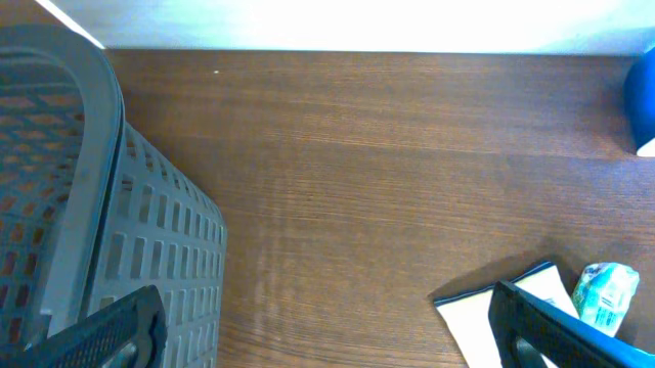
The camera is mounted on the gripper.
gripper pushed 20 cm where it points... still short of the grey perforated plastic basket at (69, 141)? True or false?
true
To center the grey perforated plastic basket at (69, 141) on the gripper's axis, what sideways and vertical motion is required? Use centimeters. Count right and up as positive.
(-28.2, -4.3)
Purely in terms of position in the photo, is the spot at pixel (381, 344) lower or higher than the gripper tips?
lower
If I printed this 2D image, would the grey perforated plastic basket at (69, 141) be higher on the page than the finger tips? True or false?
true
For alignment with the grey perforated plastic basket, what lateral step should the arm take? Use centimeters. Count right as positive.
-28.2
